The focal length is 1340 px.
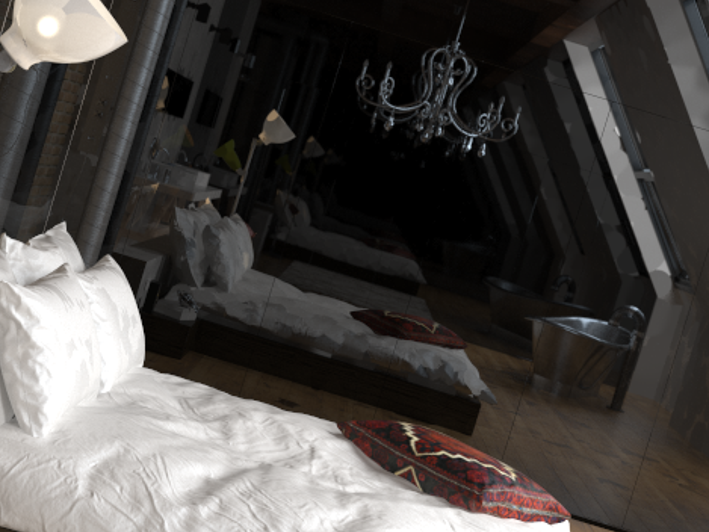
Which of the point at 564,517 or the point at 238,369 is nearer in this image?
the point at 564,517

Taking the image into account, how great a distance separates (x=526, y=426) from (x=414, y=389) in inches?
22.8

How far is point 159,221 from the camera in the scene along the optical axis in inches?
258

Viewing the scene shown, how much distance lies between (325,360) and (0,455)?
3.26m

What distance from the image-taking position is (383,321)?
6567 mm

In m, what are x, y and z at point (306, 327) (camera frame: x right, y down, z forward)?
(-0.24, 0.30, 6.58)

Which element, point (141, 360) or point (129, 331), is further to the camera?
point (141, 360)

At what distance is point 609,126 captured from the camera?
21.3ft

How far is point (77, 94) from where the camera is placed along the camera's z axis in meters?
5.49

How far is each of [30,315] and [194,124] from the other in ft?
10.2

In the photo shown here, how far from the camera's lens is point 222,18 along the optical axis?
21.2 ft

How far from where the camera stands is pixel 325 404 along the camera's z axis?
6597 mm

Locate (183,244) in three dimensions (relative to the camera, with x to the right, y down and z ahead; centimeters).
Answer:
(-83, -11, 655)

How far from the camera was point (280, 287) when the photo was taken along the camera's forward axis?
6.56 meters

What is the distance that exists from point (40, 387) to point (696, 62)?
13.4 feet

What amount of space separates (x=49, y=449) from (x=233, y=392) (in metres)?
3.14

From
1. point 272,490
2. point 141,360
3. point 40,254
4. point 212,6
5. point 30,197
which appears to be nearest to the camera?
point 272,490

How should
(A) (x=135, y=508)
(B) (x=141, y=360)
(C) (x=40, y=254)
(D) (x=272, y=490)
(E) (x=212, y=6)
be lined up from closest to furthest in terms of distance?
(A) (x=135, y=508) < (D) (x=272, y=490) < (C) (x=40, y=254) < (B) (x=141, y=360) < (E) (x=212, y=6)

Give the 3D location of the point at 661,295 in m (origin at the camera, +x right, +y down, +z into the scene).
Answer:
(1.50, 0.14, 6.55)

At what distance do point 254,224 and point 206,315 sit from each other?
19.8 inches

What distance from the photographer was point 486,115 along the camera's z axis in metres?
6.50

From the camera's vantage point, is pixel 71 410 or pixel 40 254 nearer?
pixel 71 410

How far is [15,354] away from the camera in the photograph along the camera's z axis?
11.5 feet
